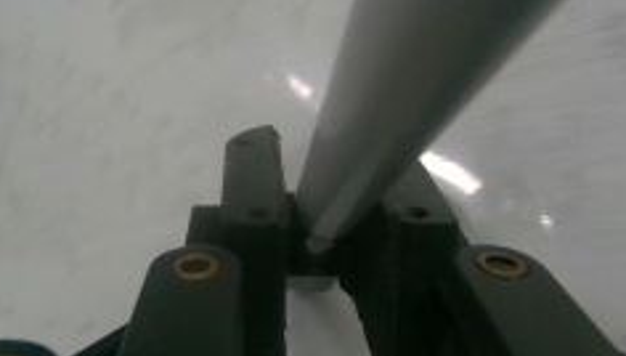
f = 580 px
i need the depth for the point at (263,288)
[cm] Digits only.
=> 7.7
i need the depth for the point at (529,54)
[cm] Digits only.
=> 11.8
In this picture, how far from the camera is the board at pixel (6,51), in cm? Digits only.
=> 18.2
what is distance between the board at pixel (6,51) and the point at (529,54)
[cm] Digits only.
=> 15.9
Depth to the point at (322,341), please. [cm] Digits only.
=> 12.0
